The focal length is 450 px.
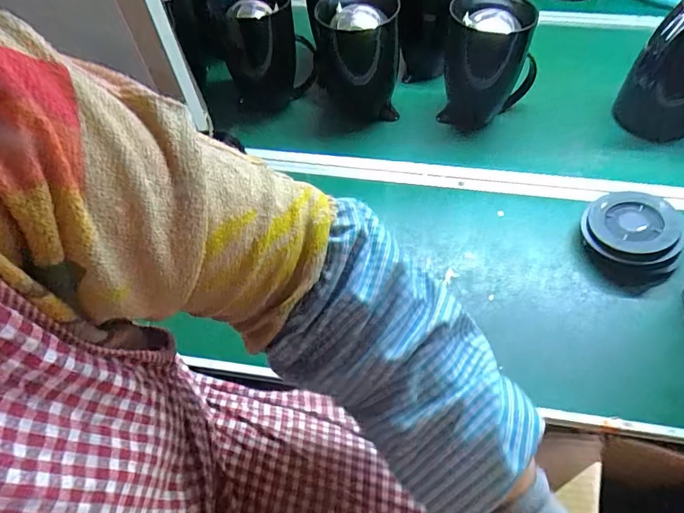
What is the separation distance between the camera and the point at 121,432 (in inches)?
9.51

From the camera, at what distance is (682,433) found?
1.528 ft

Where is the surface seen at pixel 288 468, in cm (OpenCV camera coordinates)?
(-4.4, 17.7, 39.5)

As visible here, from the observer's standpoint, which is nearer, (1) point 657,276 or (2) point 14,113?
(2) point 14,113

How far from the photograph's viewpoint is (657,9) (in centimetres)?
107.7

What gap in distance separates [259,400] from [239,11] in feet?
2.003

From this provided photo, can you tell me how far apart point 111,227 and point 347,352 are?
0.150 meters

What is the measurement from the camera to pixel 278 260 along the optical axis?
264 millimetres

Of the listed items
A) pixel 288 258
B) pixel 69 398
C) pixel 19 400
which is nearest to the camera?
pixel 19 400

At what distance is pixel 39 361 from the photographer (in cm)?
19.5

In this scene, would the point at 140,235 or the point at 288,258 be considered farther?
the point at 288,258

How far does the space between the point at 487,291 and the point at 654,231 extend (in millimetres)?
227

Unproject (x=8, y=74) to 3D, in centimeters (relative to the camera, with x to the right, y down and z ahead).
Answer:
(-12.1, -6.7, 17.3)

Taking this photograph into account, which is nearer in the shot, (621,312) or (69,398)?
(69,398)

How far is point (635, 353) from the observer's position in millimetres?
537

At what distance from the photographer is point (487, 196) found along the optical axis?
0.678 meters

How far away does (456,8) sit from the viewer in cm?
65.1

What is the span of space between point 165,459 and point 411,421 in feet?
0.472

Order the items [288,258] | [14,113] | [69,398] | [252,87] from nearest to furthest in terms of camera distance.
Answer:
[14,113]
[69,398]
[288,258]
[252,87]

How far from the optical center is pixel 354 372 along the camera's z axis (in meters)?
0.285

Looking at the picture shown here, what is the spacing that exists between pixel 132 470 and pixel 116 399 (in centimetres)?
3.5

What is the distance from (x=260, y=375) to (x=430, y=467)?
30.2 centimetres

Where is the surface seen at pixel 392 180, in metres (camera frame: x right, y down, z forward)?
(0.083, -0.122, 0.717)
